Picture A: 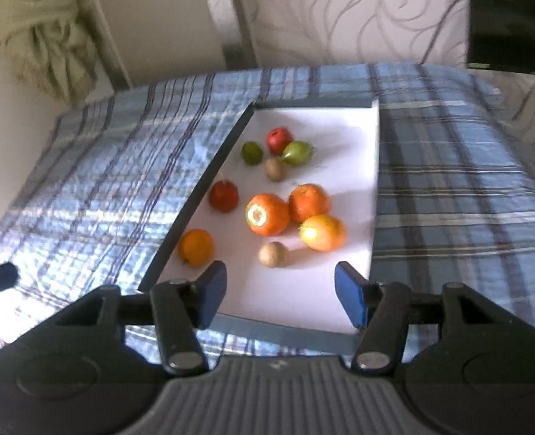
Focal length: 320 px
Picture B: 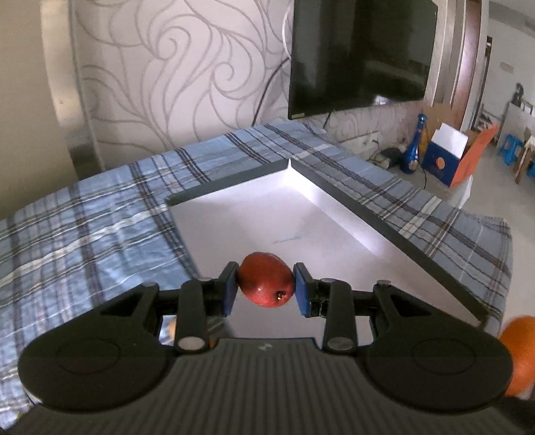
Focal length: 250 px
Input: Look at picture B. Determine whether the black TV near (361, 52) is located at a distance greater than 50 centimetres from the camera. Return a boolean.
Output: True
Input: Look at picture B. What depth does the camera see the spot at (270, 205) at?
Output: 31.1 centimetres.
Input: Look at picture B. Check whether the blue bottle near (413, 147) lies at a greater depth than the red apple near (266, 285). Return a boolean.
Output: True
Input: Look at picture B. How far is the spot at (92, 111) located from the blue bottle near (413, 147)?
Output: 125.5 centimetres.
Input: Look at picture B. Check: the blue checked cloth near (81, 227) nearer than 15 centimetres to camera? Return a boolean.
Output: False
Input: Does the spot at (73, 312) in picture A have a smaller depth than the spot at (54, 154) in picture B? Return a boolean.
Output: True
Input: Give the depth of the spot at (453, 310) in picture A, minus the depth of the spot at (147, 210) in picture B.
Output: -23.9 centimetres.
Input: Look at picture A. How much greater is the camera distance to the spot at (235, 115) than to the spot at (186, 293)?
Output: 39.4 centimetres.
